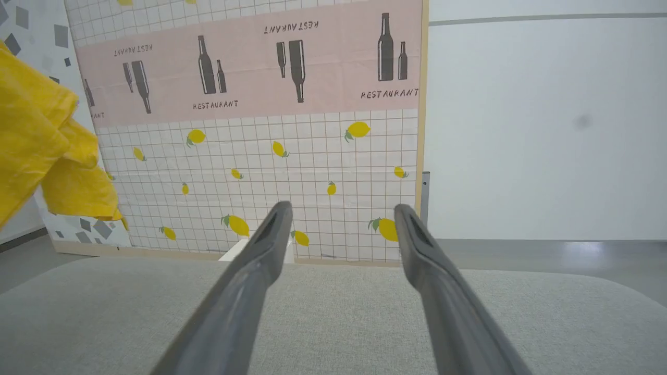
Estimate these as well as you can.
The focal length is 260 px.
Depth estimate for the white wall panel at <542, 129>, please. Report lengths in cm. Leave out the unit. 88.9
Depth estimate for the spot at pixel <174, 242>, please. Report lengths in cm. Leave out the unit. 111.3
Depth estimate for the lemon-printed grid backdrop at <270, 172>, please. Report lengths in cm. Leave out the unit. 93.3
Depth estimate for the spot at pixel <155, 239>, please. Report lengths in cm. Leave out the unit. 112.6
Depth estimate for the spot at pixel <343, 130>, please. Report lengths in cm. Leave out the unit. 84.3
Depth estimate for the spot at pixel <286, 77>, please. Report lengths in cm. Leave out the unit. 82.6
